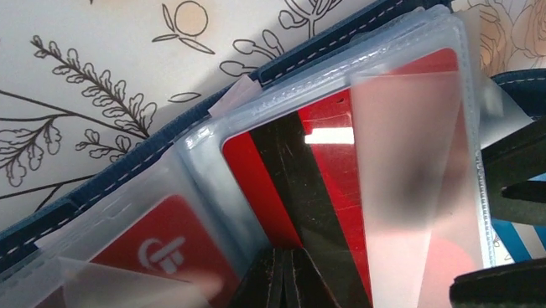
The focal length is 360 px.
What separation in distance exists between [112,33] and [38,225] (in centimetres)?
3.9

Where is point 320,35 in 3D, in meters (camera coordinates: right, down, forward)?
(0.011, -0.028, 0.084)

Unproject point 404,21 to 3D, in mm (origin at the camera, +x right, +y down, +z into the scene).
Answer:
(30, -30, 80)

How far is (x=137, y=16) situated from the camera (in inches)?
2.63

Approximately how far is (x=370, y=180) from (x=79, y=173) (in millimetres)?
63

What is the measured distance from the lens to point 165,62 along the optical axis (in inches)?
2.83

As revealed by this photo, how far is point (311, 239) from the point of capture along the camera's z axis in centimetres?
9.3

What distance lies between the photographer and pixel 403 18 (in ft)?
0.274

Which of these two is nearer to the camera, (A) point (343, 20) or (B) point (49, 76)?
(B) point (49, 76)

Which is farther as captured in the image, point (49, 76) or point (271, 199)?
point (271, 199)

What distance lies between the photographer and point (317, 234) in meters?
0.092

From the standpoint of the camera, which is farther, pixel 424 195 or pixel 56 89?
pixel 424 195

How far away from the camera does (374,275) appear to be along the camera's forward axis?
0.336ft

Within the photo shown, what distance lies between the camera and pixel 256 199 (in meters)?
0.084

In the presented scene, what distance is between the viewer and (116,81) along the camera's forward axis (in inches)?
2.73

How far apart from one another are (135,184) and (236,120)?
0.023 m

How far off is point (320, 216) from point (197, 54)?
48 mm

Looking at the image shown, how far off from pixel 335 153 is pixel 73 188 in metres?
0.055

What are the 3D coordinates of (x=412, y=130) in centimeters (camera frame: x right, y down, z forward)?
(3.2, -0.6, 8.2)

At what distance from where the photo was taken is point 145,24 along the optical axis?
0.068m
